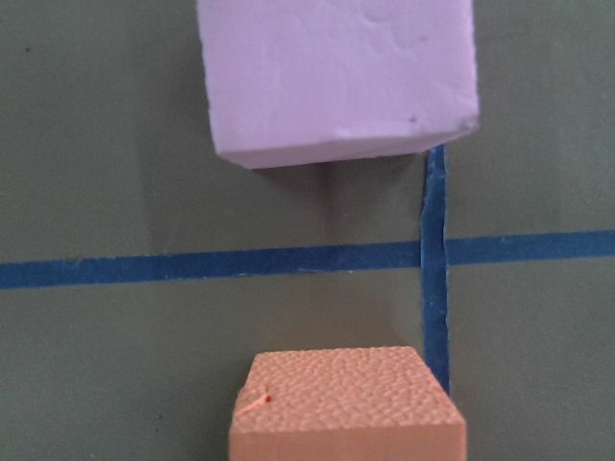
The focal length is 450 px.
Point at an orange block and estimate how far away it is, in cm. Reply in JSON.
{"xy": [346, 404], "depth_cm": 12.0}
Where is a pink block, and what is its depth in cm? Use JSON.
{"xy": [336, 76], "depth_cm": 10.4}
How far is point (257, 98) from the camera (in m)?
0.105
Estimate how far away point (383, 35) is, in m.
0.103
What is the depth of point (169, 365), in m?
0.170
